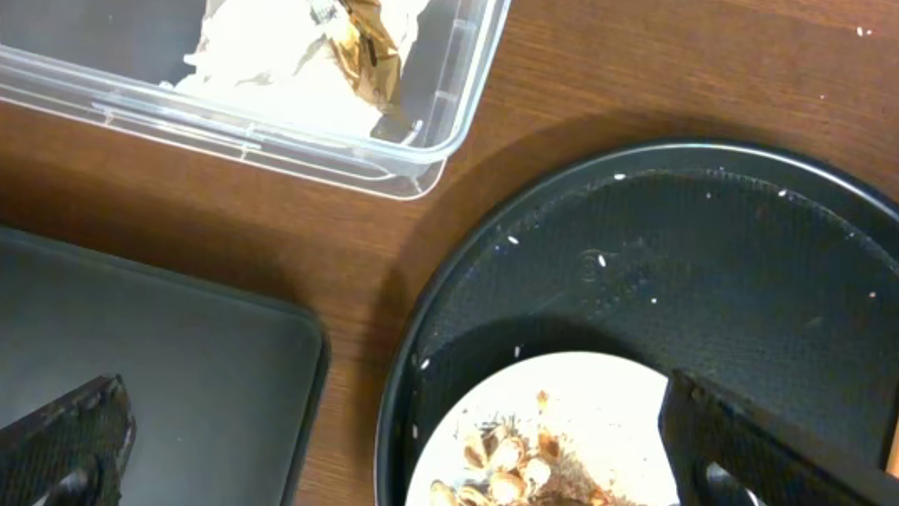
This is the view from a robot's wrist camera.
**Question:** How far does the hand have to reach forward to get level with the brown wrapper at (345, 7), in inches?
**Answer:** 9.6in

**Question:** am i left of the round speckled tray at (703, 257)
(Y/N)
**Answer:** Y

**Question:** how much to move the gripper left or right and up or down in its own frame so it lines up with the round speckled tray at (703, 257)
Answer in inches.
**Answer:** right by 7.1in, down by 3.7in

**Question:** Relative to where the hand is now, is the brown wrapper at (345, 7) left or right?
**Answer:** left

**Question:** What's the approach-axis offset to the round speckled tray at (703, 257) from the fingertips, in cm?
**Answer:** 20.4cm

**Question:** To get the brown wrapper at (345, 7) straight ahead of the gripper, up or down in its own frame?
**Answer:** up

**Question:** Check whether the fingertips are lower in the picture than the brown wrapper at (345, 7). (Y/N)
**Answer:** Y

